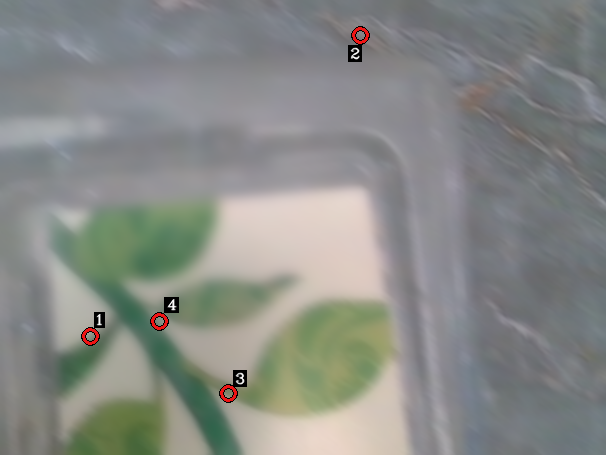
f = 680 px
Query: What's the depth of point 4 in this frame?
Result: 6.6cm
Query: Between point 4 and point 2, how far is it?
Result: 10.1cm
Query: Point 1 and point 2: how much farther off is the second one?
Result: 8.5cm
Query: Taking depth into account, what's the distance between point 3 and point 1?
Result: 1.5cm
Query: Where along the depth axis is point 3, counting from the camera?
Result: 6.5cm
